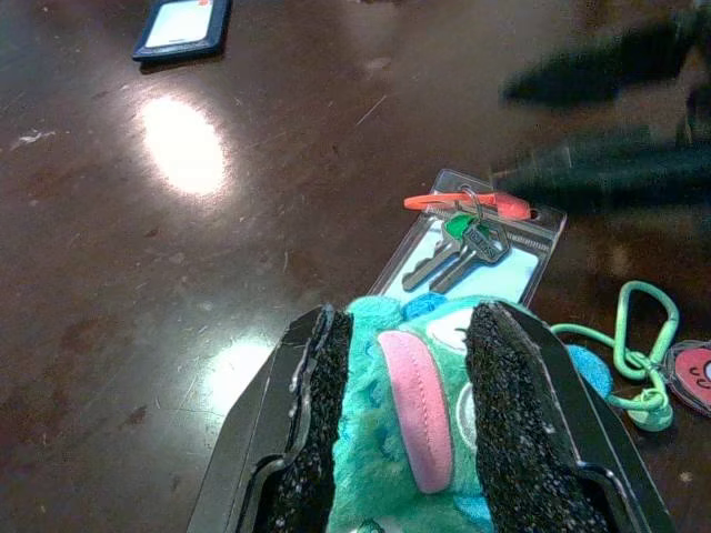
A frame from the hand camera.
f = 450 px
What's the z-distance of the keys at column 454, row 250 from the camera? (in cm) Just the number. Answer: 20.1
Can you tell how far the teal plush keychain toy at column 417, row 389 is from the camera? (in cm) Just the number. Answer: 12.3
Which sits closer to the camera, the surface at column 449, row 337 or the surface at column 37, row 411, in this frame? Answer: surface at column 449, row 337
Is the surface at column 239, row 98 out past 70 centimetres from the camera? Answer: no
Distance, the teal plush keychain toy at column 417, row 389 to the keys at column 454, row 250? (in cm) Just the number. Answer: 9.2
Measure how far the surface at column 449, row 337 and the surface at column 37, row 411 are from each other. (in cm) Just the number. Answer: 16.9
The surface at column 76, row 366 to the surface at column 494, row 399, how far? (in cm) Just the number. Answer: 18.2
